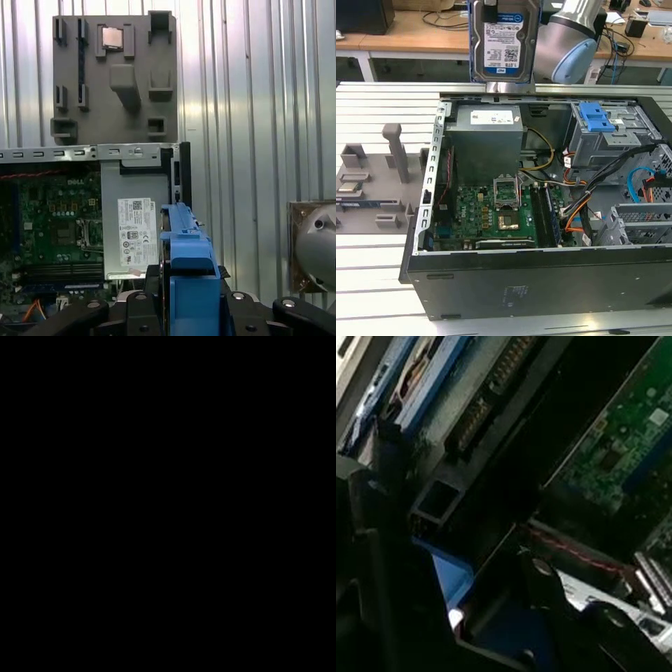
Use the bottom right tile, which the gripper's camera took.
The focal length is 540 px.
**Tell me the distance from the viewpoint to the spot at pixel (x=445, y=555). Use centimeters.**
about 12.3 cm

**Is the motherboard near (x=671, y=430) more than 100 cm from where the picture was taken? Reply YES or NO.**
NO

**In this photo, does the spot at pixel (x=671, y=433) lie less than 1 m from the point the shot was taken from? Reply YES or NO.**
YES

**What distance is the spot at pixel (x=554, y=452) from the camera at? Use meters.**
about 0.121 m

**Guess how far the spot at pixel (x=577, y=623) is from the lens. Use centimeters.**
about 10.6 cm

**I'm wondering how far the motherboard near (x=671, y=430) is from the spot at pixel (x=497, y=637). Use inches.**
about 16.6 in

